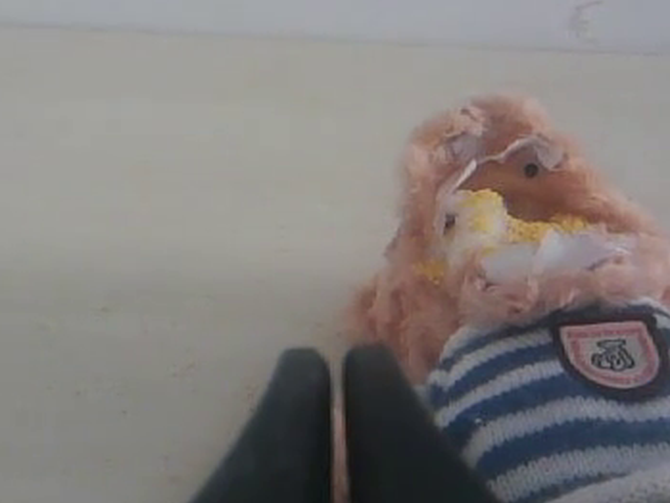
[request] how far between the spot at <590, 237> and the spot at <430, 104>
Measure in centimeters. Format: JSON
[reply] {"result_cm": 27.7}
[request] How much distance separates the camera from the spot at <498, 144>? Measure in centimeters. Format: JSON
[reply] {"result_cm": 35.8}
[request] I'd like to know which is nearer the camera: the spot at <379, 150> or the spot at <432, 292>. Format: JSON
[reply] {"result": "spot at <432, 292>"}
